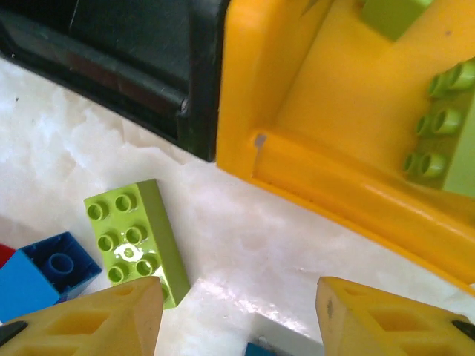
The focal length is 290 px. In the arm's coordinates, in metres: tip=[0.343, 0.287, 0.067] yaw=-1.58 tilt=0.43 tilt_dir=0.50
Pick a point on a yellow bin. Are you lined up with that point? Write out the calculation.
Yellow bin: pixel (349, 193)
Where the gripper would land: (263, 242)
Offset right in the image ≈ 0.034 m
Offset up in the image ≈ 0.030 m
Image right, in the arm's axes = (cos(yaw), sin(yaw)) = (cos(-1.58), sin(-1.58)) = (-0.009, -1.000)
Image up, in the arm's axes = (-sin(yaw), cos(yaw)) = (1.000, -0.009)
Move = offset right · image right + offset up · image up = 0.034 · (-0.009, -1.000) + 0.030 · (1.000, -0.009) = (0.030, -0.034) m
Target = tip + move = (0.343, 0.287) + (0.030, -0.034) = (0.373, 0.253) m
Length of the move = √(0.030² + (-0.034)²) = 0.045 m
Lined up (within 0.02 m)? 0.045 ≥ 0.02, so no
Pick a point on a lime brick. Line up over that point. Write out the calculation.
Lime brick: pixel (136, 236)
Where the gripper would land: (263, 242)
Offset right in the image ≈ -0.058 m
Offset up in the image ≈ 0.005 m
Image right, in the arm's axes = (cos(yaw), sin(yaw)) = (cos(-1.58), sin(-1.58)) = (-0.009, -1.000)
Image up, in the arm's axes = (-sin(yaw), cos(yaw)) = (1.000, -0.009)
Move = offset right · image right + offset up · image up = -0.058 · (-0.009, -1.000) + 0.005 · (1.000, -0.009) = (0.006, 0.058) m
Target = tip + move = (0.343, 0.287) + (0.006, 0.058) = (0.349, 0.345) m
Length of the move = √(0.006² + 0.058²) = 0.058 m
Already lined up (within 0.02 m)? 0.058 ≥ 0.02, so no
